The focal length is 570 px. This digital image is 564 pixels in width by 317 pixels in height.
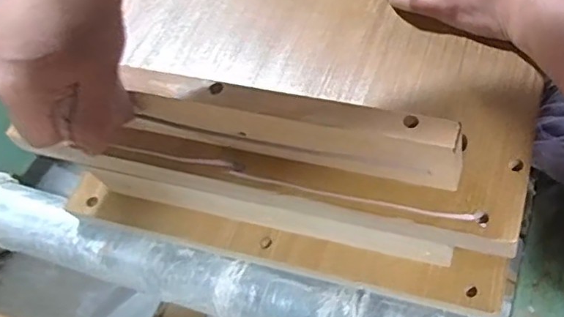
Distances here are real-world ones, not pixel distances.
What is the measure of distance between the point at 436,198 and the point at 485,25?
0.474ft

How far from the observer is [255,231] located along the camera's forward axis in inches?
20.00

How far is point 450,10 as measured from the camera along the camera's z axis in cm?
42.0

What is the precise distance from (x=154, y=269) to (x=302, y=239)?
14.7 centimetres

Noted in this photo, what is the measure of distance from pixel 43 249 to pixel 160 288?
5.05 inches

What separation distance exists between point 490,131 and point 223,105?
181 mm

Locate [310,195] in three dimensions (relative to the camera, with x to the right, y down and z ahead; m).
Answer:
(0.023, 0.025, 0.399)

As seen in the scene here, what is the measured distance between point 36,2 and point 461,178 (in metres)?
0.268

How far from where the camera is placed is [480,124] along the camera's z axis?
1.245ft

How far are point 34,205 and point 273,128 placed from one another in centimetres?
33.5

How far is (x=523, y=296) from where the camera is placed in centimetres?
44.3

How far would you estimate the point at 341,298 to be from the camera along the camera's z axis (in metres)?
0.481

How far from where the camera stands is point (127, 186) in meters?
0.553

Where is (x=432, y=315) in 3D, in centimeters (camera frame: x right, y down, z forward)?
(12.4, 12.7, 45.6)

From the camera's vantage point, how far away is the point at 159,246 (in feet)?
1.823

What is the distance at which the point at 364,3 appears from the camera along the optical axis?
474 mm

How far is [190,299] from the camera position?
531 millimetres

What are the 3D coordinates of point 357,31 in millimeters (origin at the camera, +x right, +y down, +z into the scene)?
(64, -106, 460)

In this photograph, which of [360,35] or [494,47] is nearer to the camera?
[494,47]
